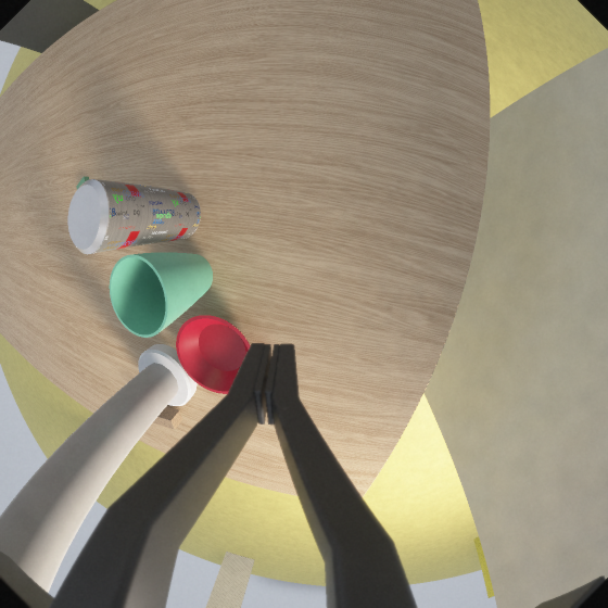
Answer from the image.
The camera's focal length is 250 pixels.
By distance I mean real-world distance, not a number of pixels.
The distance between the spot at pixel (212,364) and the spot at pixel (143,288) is 126 millimetres.
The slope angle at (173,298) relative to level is 88 degrees.
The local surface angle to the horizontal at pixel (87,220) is 0 degrees.
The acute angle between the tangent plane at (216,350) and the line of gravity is 90 degrees.
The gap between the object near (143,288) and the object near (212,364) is 14 millimetres.
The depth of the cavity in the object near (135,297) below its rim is 95 millimetres.
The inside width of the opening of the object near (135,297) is 64 millimetres.
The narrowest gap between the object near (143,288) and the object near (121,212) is 7 millimetres.
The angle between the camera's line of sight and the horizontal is 72 degrees.
